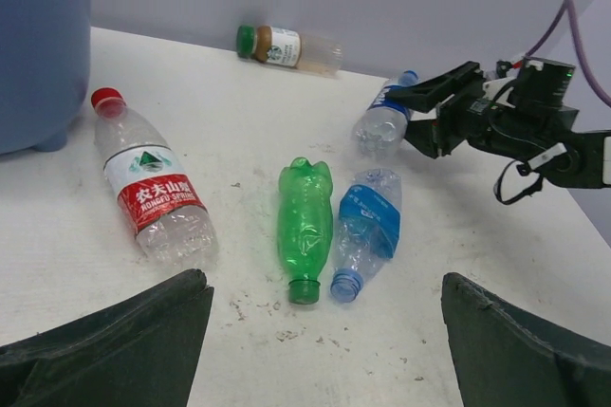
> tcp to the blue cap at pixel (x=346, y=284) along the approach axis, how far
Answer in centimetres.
14.7 centimetres
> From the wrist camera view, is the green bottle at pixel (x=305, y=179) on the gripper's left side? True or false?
True
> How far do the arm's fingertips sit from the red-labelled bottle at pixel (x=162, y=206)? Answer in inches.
10.8 inches
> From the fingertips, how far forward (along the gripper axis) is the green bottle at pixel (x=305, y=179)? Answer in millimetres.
247 millimetres
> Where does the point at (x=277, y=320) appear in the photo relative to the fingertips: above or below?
Below
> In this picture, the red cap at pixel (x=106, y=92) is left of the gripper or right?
Left
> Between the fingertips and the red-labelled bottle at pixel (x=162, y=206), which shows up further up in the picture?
The red-labelled bottle at pixel (x=162, y=206)
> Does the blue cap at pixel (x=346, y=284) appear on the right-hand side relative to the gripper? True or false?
True
